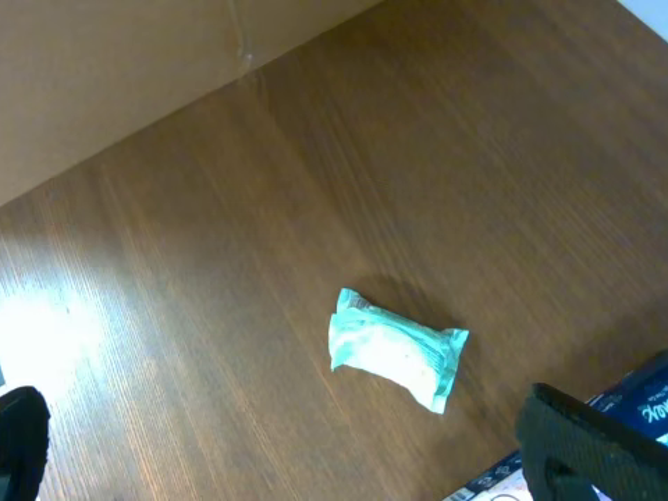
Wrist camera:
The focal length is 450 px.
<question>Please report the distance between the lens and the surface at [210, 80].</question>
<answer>52.4 cm.</answer>
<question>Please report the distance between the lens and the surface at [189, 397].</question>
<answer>42.0 cm.</answer>
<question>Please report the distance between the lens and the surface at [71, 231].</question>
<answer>48.5 cm.</answer>
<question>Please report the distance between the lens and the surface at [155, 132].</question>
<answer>52.4 cm.</answer>
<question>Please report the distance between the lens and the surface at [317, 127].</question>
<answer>51.8 cm.</answer>
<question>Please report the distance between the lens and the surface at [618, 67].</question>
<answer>52.8 cm.</answer>
